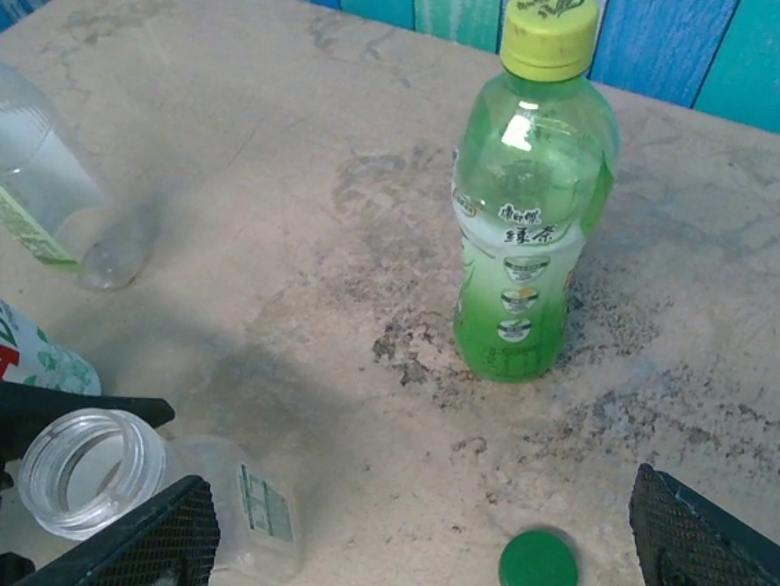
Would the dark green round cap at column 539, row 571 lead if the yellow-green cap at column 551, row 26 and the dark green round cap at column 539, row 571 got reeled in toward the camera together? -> no
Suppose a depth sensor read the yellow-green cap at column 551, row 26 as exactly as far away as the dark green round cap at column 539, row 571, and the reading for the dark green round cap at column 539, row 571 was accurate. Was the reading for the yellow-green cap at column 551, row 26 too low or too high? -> too high
